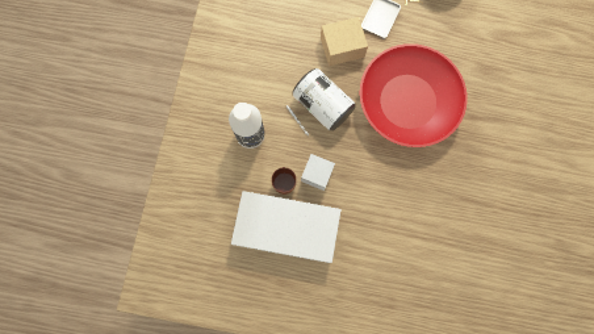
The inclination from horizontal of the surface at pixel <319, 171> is 0 degrees.
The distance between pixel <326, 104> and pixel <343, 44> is 13.6 cm.
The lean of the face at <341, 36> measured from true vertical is 90 degrees.
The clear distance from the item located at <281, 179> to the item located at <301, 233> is 1.1 cm.
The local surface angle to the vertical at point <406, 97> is 90 degrees.
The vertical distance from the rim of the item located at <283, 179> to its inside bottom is 5.0 cm.
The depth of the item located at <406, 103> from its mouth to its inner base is 4.8 cm.
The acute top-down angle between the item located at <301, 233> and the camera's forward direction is 79 degrees.
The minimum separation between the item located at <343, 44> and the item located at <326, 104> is 3.2 cm.
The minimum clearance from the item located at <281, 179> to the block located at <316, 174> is 0.9 cm.
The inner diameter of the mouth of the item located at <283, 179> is 4.5 cm.
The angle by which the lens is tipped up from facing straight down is 10 degrees.
